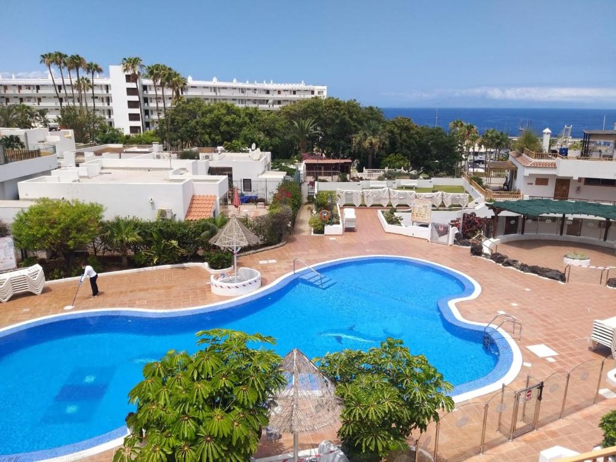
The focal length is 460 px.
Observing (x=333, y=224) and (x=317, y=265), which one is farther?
(x=333, y=224)

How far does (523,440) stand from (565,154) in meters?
24.7

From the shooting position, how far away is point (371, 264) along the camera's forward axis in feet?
66.6

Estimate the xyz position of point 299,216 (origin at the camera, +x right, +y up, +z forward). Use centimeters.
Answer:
(-50, 87, 2819)

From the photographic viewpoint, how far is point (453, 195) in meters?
29.5

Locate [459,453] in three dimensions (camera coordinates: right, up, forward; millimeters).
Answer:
(2694, -3942, 8086)

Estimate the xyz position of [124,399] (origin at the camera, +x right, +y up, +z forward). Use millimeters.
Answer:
(-4478, -4097, 11109)

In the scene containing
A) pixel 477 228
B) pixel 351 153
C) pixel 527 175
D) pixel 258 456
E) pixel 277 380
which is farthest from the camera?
pixel 351 153

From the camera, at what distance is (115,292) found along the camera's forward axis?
16.4m

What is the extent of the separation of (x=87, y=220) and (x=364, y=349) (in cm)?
1121

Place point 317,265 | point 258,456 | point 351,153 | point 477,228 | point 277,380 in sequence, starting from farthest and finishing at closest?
1. point 351,153
2. point 477,228
3. point 317,265
4. point 258,456
5. point 277,380

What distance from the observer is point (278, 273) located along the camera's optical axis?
18.5 metres

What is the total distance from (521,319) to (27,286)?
16577 millimetres

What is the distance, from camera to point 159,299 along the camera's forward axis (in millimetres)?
15781

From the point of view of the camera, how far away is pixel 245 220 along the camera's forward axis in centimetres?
2059

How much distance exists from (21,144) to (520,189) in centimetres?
2984

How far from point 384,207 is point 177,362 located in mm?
25362

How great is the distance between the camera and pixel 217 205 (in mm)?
22859

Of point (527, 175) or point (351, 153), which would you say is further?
point (351, 153)

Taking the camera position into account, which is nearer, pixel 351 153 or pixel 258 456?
pixel 258 456

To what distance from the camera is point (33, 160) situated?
2455cm

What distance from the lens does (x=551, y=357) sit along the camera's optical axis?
12109mm

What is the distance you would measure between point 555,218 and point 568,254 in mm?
4376
